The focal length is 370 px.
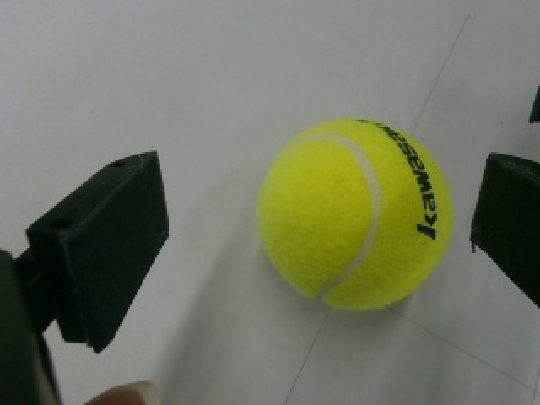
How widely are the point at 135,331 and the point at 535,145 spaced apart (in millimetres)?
220

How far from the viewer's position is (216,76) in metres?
0.19

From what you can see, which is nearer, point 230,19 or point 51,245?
point 51,245

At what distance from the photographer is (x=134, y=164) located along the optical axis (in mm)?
90

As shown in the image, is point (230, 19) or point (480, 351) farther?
point (230, 19)

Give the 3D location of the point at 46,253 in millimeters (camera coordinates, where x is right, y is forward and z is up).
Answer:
(-39, 66, -9)

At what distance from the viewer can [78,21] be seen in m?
0.20

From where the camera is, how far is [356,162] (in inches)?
4.21

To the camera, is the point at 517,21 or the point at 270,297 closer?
the point at 270,297

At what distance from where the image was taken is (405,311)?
0.16 meters

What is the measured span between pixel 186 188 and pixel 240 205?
0.03m

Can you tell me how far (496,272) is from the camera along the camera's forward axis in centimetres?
16.6

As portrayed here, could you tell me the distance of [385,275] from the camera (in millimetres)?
107

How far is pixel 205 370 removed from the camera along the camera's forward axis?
143 millimetres

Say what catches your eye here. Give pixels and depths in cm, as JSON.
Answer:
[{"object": "ball", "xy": [356, 213], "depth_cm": 10.3}]

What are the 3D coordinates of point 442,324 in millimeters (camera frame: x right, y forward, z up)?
(76, 155, -54)

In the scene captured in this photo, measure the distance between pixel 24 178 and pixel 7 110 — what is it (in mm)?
37

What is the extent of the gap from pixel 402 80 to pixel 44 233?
19.3 cm
